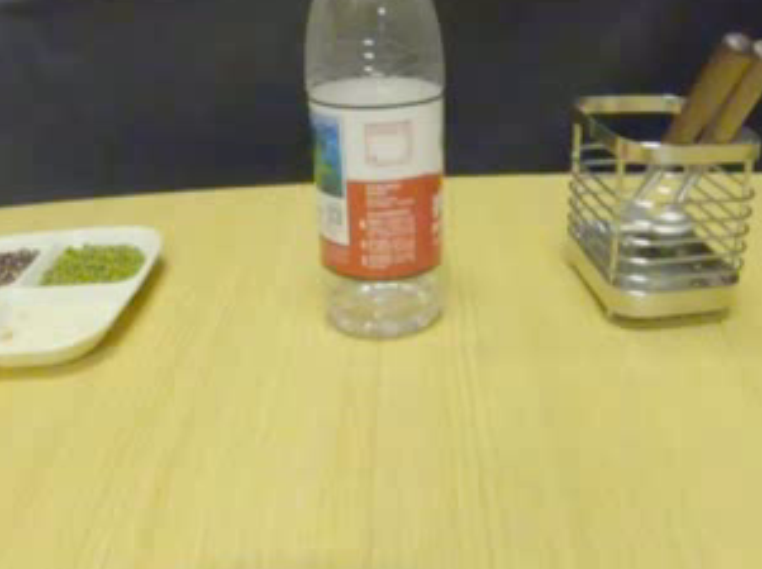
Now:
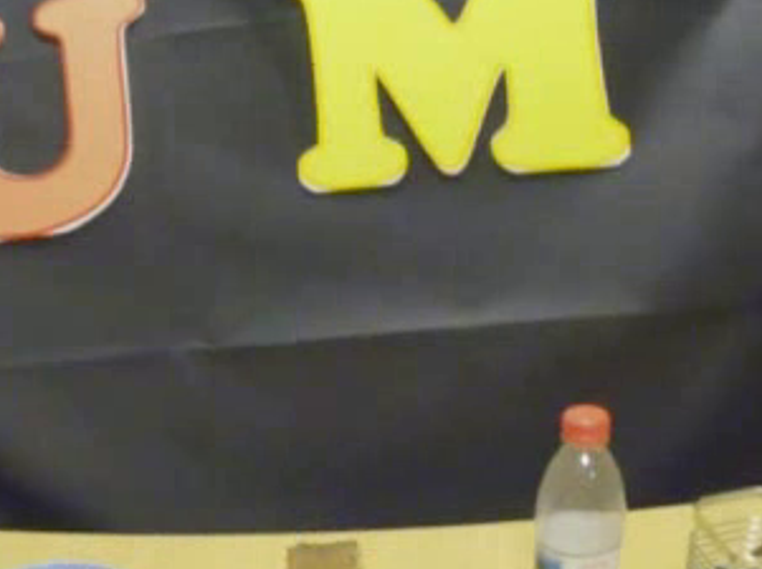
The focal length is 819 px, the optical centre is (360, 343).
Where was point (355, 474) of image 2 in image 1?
[180, 136]
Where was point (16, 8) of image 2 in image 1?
out of view
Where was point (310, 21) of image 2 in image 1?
out of view
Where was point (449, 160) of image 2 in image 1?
out of view
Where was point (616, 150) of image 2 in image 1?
out of view
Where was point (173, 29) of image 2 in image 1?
out of view
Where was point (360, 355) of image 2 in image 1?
[179, 3]
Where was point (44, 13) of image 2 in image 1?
out of view
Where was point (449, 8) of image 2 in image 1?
out of view
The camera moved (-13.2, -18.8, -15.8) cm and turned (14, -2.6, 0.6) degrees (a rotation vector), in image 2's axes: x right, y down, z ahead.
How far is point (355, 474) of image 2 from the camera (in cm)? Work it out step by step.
Same point in image 1: (180, 136)
Lens distortion: too large to triangulate
Depth by eye ≈ 91.1 cm
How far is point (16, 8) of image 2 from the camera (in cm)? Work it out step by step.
Same point in image 1: out of view, so can't triangulate
Depth by eye ≈ 78.4 cm
